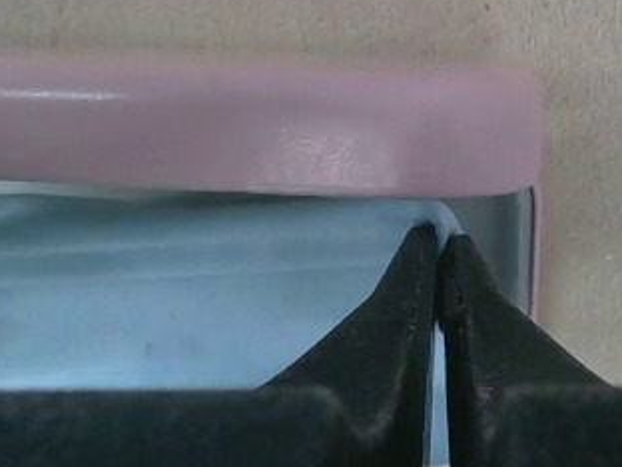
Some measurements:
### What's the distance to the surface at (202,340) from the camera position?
The surface at (202,340) sits about 7.3 inches away.

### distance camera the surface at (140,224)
That's 6.8 inches.

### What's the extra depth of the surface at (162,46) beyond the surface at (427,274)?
It's 2.5 inches farther away.

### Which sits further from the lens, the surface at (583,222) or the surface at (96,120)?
Looks like the surface at (583,222).

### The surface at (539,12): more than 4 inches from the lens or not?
Yes.

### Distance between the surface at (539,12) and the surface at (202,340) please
Roughly 4.1 inches in a straight line.

